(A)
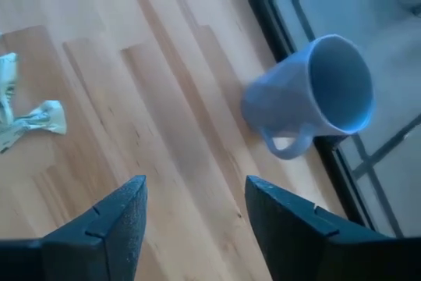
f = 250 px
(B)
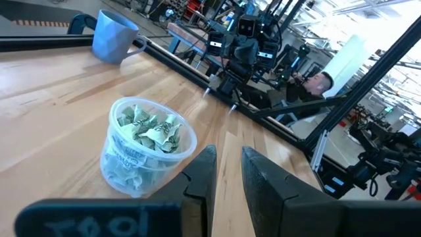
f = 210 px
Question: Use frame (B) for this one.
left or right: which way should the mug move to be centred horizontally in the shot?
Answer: right

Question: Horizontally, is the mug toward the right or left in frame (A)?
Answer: right

